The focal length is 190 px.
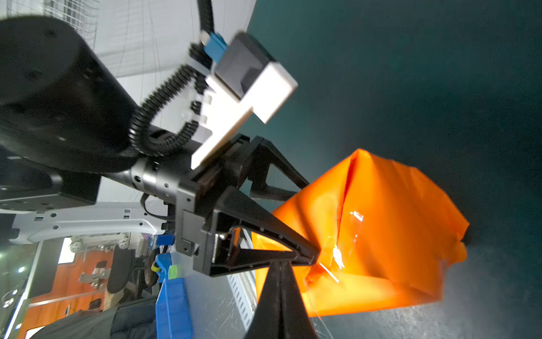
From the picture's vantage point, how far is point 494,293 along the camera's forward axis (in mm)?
158

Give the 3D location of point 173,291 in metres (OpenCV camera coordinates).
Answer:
(-0.304, 0.355, 0.605)

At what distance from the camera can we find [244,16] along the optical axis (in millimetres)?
583

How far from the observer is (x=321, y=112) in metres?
0.325

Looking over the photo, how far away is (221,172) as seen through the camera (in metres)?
0.156

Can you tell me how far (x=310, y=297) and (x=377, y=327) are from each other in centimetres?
14.6

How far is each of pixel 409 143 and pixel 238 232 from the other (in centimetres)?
21.5

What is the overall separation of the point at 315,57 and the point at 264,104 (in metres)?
0.297

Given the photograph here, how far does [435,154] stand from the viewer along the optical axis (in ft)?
0.659

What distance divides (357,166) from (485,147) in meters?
0.151

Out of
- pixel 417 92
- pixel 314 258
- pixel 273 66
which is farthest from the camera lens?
pixel 417 92

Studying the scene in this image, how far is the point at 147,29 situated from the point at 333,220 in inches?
24.29

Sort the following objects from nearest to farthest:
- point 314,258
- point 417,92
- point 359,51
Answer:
point 314,258 → point 417,92 → point 359,51

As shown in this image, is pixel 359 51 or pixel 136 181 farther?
pixel 359 51

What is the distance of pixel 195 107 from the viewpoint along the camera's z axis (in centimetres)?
14.8

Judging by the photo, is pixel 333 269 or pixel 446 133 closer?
pixel 333 269

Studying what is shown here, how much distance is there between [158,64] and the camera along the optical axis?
526 mm

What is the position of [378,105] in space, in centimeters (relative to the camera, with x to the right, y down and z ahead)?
(14.6, -8.1, 25.4)

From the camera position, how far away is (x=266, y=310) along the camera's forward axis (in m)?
0.064

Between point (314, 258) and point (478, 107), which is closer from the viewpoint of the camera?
point (314, 258)

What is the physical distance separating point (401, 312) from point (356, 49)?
1.082 feet

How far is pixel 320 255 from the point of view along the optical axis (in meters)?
0.139

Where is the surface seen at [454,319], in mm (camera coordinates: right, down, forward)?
(168, 128, 173)
